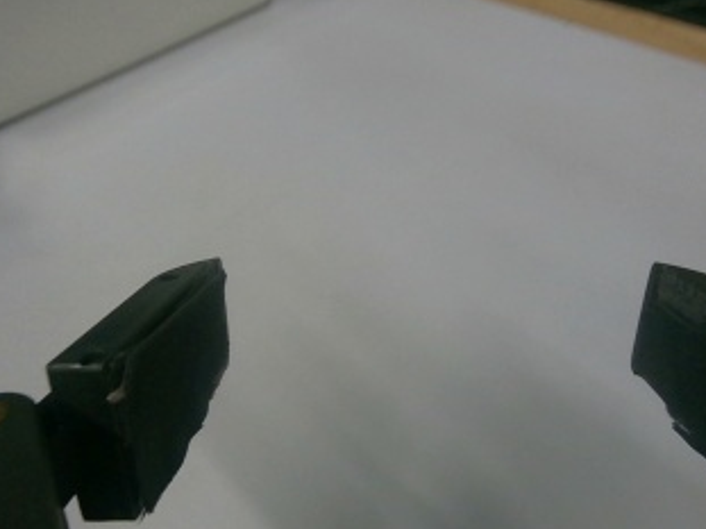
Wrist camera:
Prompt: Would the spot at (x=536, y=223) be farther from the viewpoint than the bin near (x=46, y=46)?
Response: Nope.

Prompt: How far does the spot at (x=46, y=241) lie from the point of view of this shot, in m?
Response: 0.271 m.

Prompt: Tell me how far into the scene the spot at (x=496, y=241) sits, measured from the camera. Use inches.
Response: 9.7 in.

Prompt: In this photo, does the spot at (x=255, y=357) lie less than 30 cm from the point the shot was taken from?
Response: Yep.

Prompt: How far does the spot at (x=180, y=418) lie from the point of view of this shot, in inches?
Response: 2.9 in.

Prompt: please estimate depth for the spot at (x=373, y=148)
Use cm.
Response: 30.0 cm.

